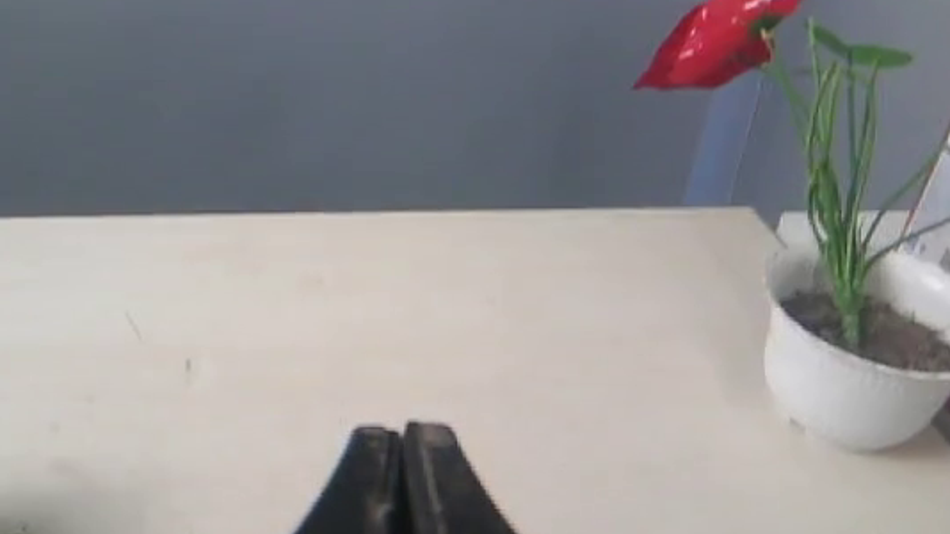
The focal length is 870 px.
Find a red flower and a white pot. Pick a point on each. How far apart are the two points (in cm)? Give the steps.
Red flower: at (724, 24), depth ≈ 64.3 cm
White pot: at (854, 371), depth ≈ 47.6 cm
Gap across the image ≈ 23.0 cm
Depth gap = 64.3 - 47.6 = 16.7 cm
Distance = √(gap across the image² + depth gap²) = √(23.0² + 16.7²) = 28.4 cm
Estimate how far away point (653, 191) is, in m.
1.093
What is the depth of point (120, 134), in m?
0.982
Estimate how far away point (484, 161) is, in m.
1.049
